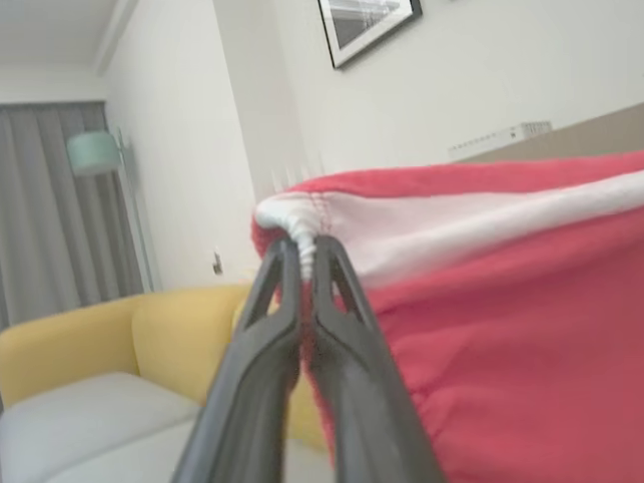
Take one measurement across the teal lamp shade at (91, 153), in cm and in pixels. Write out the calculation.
Actual size ≈ 27.8 cm
Edge pixels: (70, 158), (118, 147)
Apparent size = sqrt((118 - 70)^2 + (158 - 147)^2) = 49 px
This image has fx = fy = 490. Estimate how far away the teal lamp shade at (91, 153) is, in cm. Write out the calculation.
Depth = focal length * actual size / apparent size = 490 * 27.8 / 49 = 278.0 cm
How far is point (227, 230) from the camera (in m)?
2.128
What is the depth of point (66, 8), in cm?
280.1
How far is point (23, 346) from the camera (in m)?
2.287
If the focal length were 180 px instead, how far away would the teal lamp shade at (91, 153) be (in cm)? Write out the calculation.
Depth = focal length * actual size / apparent size = 180 * 27.8 / 49 = 102.1 cm
